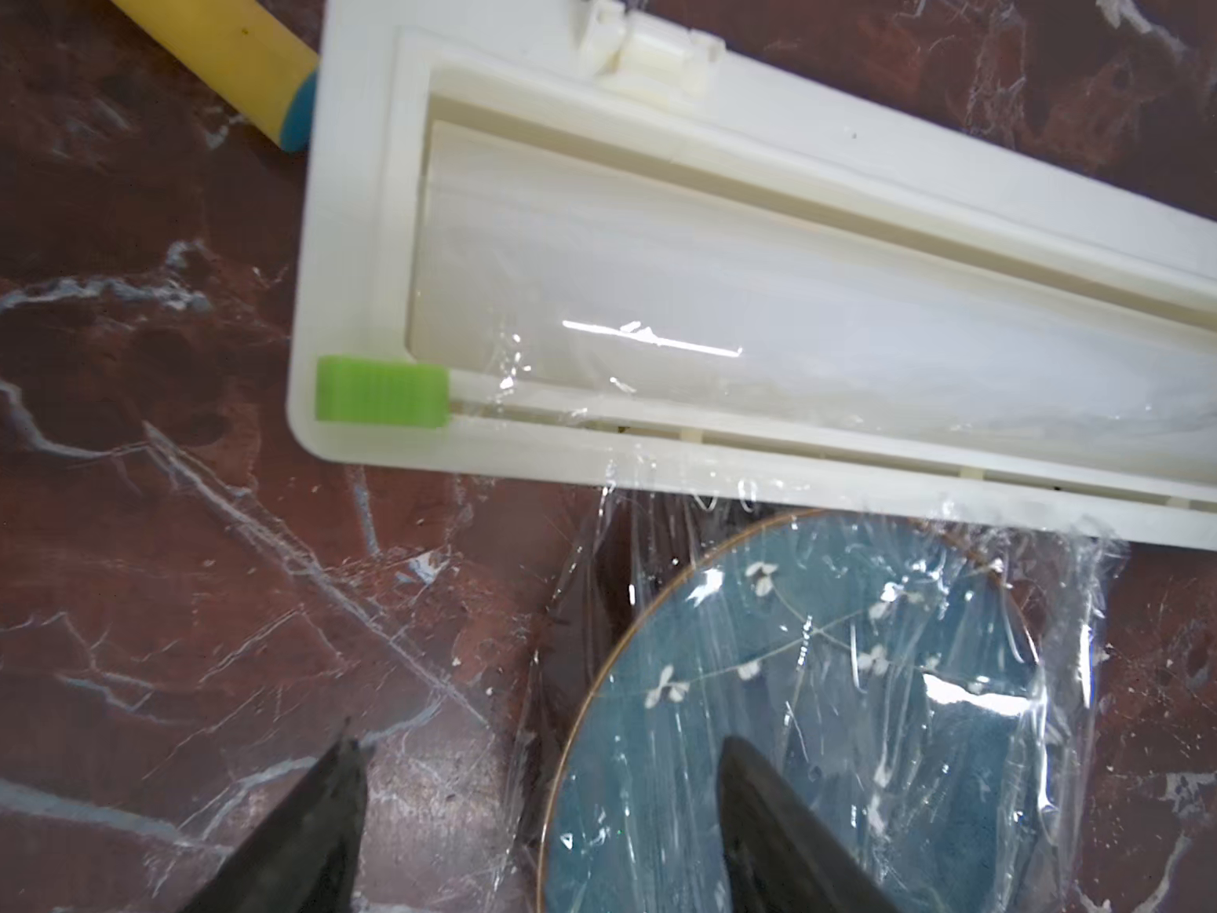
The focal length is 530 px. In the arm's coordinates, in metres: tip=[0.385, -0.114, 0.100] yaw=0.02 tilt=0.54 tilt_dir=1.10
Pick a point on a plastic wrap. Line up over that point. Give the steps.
Plastic wrap: pixel (890, 645)
Spot straight below the gripper: (471, 625)
Gap right in the image ≈ 0.167 m
Gap up in the image ≈ -0.016 m
Image right, in the arm's axes = (cos(yaw), sin(yaw)) = (cos(0.02), sin(0.02)) = (1.000, 0.020)
Image up, in the arm's axes = (-sin(yaw), cos(yaw)) = (-0.020, 1.000)
Move = gap right · image right + gap up · image up = 0.167 · (1.000, 0.020) + (-0.016) · (-0.020, 1.000) = (0.167, -0.013) m
Target = tip + move = (0.385, -0.114) + (0.167, -0.013) = (0.552, -0.127) m
Length of the move = √(0.167² + (-0.013)²) = 0.168 m
Lined up before the move (within 0.02 m)? 0.168 ≥ 0.02, so no
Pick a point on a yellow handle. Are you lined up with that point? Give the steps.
Yellow handle: pixel (237, 47)
Spot straight below the gripper: (471, 625)
Gap right in the image ≈ -0.064 m
Gap up in the image ≈ 0.153 m
Image right, in the arm's axes = (cos(yaw), sin(yaw)) = (cos(0.02), sin(0.02)) = (1.000, 0.020)
Image up, in the arm's axes = (-sin(yaw), cos(yaw)) = (-0.020, 1.000)
Move = gap right · image right + gap up · image up = -0.064 · (1.000, 0.020) + 0.153 · (-0.020, 1.000) = (-0.067, 0.152) m
Target = tip + move = (0.385, -0.114) + (-0.067, 0.152) = (0.318, 0.038) m
Length of the move = √((-0.067)² + 0.152²) = 0.166 m
Lined up (within 0.02 m)? 0.166 ≥ 0.02, so no
